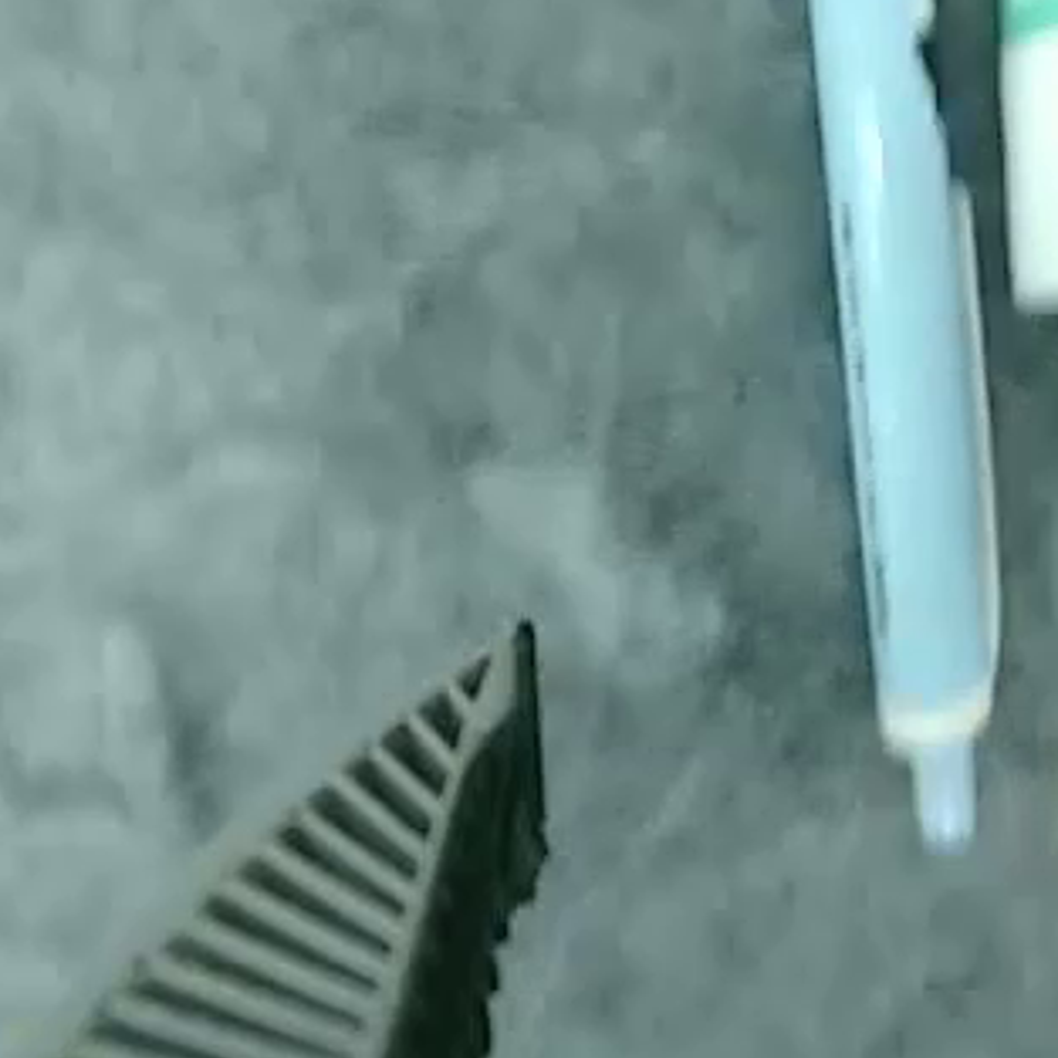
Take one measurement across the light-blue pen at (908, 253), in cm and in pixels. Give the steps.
Physical span: about 1.3 cm
Opposite edges: (831, 261), (972, 247)
Span in the image = sqrt((972 - 831)^2 + (261 - 247)^2) = 142 px
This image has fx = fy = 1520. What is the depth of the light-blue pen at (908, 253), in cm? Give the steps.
Depth = focal length * physical span / span in the image = 1520 * 1.3 / 142 = 13.9 cm
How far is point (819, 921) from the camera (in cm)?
14.3
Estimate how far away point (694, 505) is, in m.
0.138
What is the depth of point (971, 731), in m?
0.139
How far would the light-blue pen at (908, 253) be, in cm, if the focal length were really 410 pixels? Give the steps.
Depth = focal length * physical span / span in the image = 410 * 1.3 / 142 = 3.8 cm
